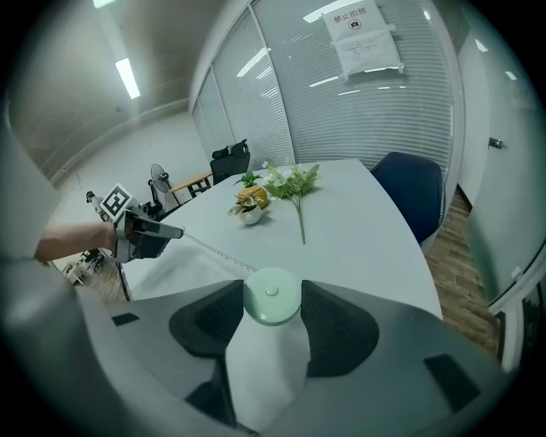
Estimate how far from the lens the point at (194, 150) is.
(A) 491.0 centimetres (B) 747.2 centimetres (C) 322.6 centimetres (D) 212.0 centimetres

(C)

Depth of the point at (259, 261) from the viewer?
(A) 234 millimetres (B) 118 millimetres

(A)

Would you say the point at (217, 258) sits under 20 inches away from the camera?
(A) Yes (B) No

(A)

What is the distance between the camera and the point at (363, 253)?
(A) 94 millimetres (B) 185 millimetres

(B)

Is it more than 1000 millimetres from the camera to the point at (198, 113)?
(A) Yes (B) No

(A)

